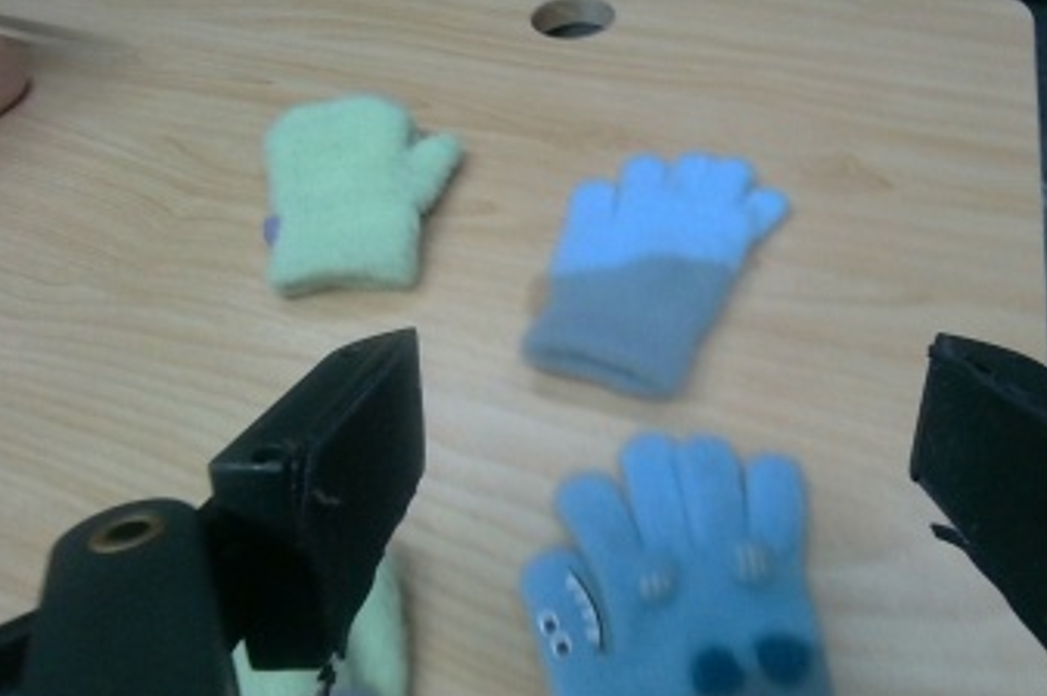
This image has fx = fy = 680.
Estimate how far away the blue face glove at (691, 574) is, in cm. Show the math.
Physical size: about 7.9 cm
Edge pixels: (526, 574), (803, 574)
Size in pixels = 803 - 526 = 277 px
Distance from the camera = focal length * physical size / size in pixels = 680 * 7.9 / 277 = 19.4 cm
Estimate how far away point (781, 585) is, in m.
0.187
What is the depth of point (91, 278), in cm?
28.7
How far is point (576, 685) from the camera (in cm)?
17.6
